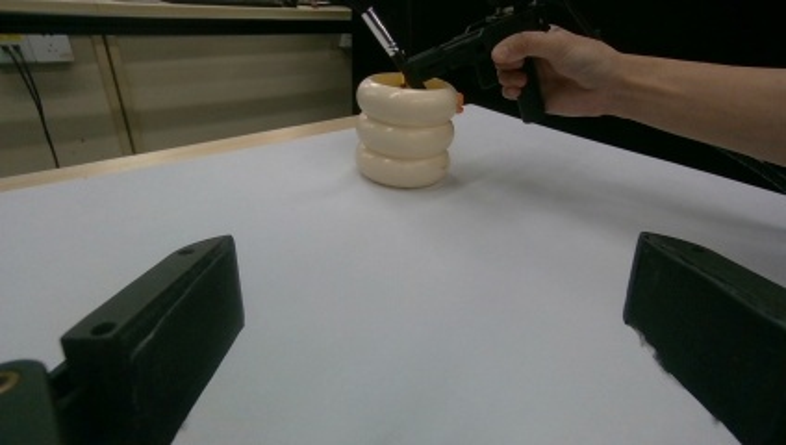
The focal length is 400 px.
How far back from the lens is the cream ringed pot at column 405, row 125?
Approximately 377 millimeters.
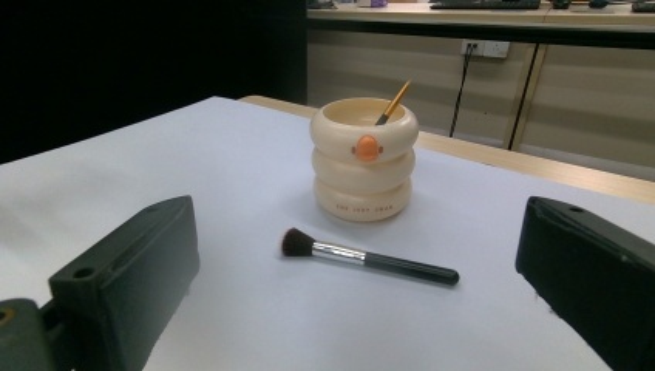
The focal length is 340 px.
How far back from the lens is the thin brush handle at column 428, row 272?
Approximately 263 millimeters.
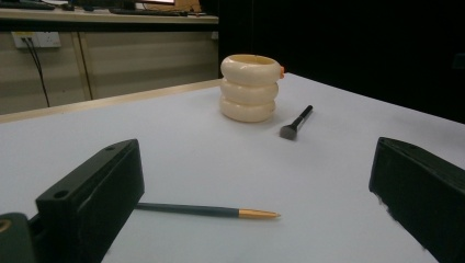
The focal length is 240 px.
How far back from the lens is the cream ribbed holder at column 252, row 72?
Approximately 364 millimeters.
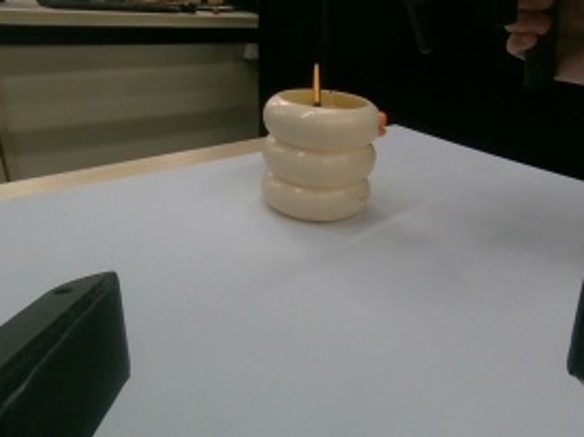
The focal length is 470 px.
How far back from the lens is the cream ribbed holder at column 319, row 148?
Approximately 377 millimeters.
